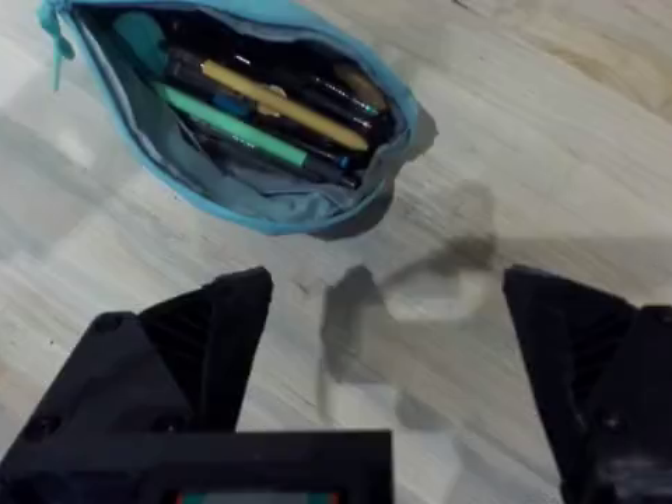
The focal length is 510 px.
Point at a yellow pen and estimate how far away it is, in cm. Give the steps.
Pixel: (283, 107)
Endpoints: (204, 69), (364, 149)
Size in pixels = √((364 - 204)² + (149 - 69)²) = 179 px
True size ≈ 11.2 cm
Distance = focal length · true size / size in pixels = 510 · 11.2 / 179 = 31.9 cm
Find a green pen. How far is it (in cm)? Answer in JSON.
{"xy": [231, 130], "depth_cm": 30.9}
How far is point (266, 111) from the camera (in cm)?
31.5
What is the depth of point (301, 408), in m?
0.343
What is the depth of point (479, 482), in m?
0.327
